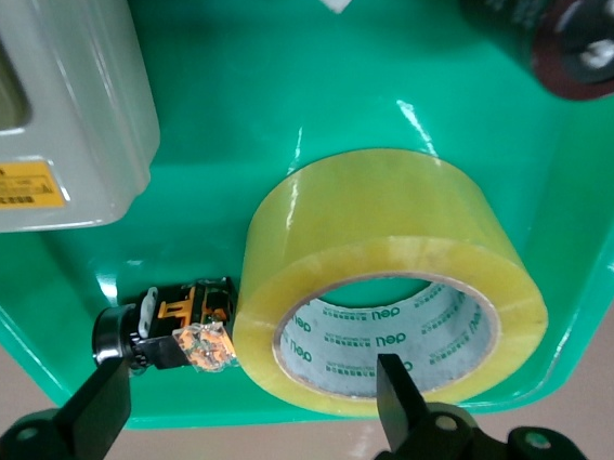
What's the horizontal offset of the tape seen at <366, 222> from the tool tip in this view? Roughly is fine. Reply in plain English. It comes to 4cm right.
Please state the horizontal and vertical adjustment that aligns the gripper's axis with the green tray seen at <272, 83>. Roughly is fine. Reply in plain English. Shift 1cm right and 11cm up.
Work out how far the tape seen at <366, 222> is from the camera's viewpoint. Roughly is fine. Reply in plain English. Its depth is about 13cm.
